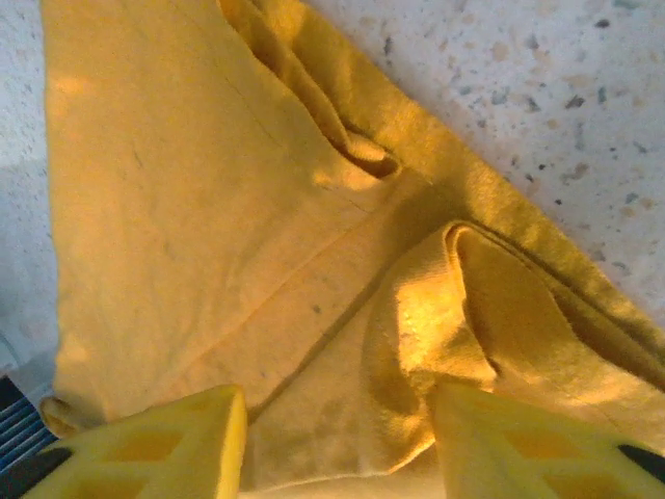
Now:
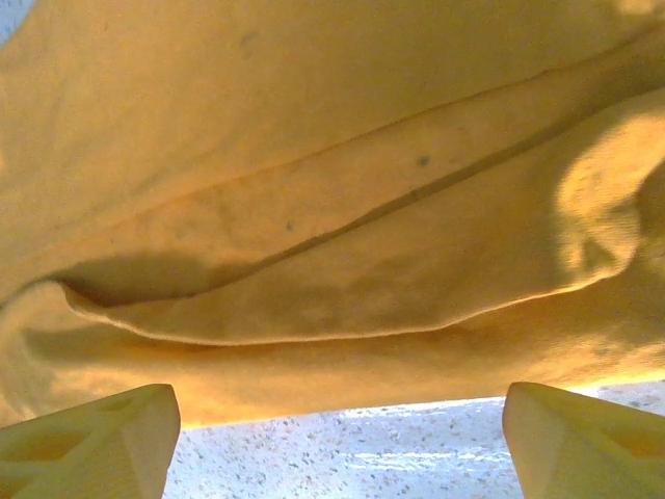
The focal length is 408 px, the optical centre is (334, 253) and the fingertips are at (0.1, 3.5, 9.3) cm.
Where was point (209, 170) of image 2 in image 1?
[196, 343]
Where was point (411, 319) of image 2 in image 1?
[352, 464]
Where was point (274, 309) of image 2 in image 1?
[276, 455]
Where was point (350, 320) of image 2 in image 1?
[321, 464]
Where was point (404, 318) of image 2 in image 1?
[348, 462]
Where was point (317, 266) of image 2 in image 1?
[290, 411]
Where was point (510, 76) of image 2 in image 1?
[331, 235]
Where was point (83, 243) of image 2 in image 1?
[164, 397]
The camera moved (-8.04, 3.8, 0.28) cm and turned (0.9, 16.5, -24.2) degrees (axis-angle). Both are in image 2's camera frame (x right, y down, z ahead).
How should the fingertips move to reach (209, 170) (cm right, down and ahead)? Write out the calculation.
Match in image 1: (196, 343)
Lens distortion: small
Without the rotation = (196, 343) rotated by (-0.9, -16.5, 24.2) degrees = (16, 262)
Shift in x = 16 - 209 = -193 px
Pixels from centre = 16 - 334 = -318 px
Depth = (focal length × move right - pixels from centre × move ahead) / shift = (408 × (-8.04) - (-318) × 0.28) / (-193) = (-3280.32 - (-89.04)) / (-193) = -3191.28 / (-193) = 16.5 cm
Right of the camera = (x - centre x) × depth / focal length = (209 - 334) × 16.5 / 408 = -5.1 cm
Down from the camera = (y - centre y) × depth / focal length = (170 - 253) × 16.5 / 408 = -3.4 cm
From the fingertips = (right, down, depth) - fingertips = (-5.1, -3.4, 16.5) - (0.1, 3.5, 9.3) = (-5.2, -6.9, 7.2) cm
Between the fingers? no
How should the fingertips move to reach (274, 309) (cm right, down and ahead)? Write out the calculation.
Match in image 1: (276, 455)
Lens distortion: small
Without the rotation = (276, 455) rotated by (-0.9, -16.5, 24.2) degrees = (56, 414)
Shift in x = 56 - 274 = -218 px
Pixels from centre = 56 - 334 = -278 px
Depth = (focal length × move right - pixels from centre × move ahead) / shift = (408 × (-8.04) - (-278) × 0.28) / (-218) = (-3280.32 - (-77.84)) / (-218) = -3202.48 / (-218) = 14.7 cm
Right of the camera = (x - centre x) × depth / focal length = (274 - 334) × 14.7 / 408 = -2.2 cm
Down from the camera = (y - centre y) × depth / focal length = (309 - 253) × 14.7 / 408 = 2.0 cm
From the fingertips = (right, down, depth) - fingertips = (-2.2, 2.0, 14.7) - (0.1, 3.5, 9.3) = (-2.3, -1.5, 5.4) cm
Between the fingers? no
